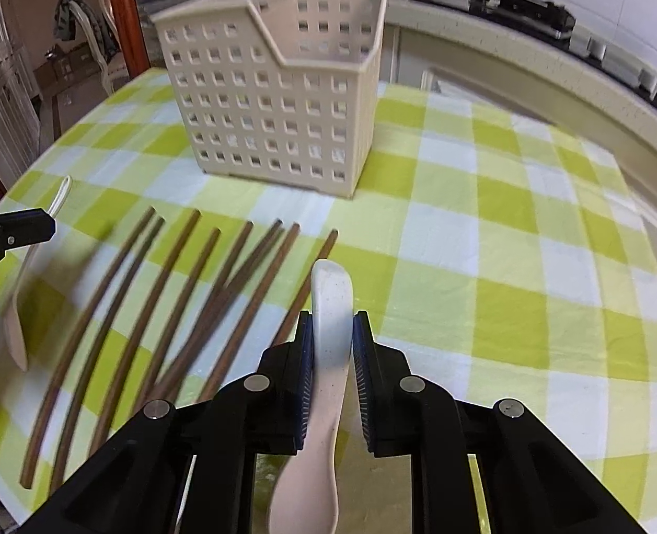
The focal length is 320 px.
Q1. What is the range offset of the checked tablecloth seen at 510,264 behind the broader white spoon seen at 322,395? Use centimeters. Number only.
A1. 9.1

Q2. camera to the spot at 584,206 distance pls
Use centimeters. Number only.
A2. 24.2

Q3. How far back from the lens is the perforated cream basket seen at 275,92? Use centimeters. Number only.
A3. 18.0

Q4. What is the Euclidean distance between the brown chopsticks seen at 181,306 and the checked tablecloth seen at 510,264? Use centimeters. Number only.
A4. 22.6

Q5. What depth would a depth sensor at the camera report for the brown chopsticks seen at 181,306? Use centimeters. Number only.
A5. 18.9

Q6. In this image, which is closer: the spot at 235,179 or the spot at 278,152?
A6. spot at 278,152

